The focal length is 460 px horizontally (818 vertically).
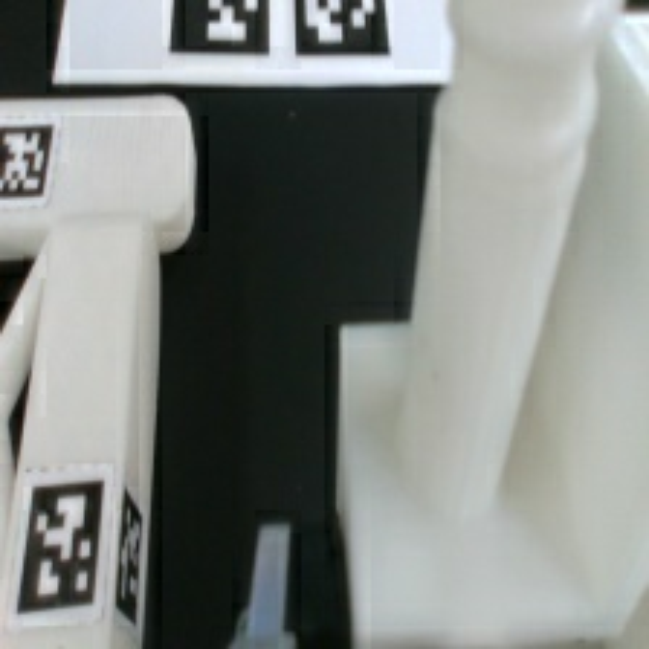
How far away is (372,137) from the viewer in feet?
0.710

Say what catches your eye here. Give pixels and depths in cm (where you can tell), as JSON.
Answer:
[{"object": "tall white block", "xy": [493, 407]}, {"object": "marker board", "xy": [276, 30], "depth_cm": 23.2}]

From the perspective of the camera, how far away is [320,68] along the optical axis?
0.743 ft

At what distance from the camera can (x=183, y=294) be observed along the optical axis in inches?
7.34

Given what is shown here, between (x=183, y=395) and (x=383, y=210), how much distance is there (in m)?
0.096

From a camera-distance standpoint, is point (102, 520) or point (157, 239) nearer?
point (102, 520)

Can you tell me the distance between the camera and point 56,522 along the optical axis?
0.129 meters

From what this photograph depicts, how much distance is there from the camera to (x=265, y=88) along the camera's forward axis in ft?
0.723

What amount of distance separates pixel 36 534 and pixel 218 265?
8.6 centimetres

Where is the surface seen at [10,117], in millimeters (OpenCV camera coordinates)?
(-125, -44, 179)

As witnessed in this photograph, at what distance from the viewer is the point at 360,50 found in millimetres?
232

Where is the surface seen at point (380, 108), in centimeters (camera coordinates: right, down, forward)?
(2.5, -5.7, 22.2)

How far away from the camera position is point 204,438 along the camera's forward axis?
0.558 feet

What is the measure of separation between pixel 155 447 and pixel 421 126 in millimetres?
144

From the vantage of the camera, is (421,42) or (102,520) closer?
(102,520)

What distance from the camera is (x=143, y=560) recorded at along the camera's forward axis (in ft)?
0.498

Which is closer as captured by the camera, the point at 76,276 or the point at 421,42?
the point at 76,276
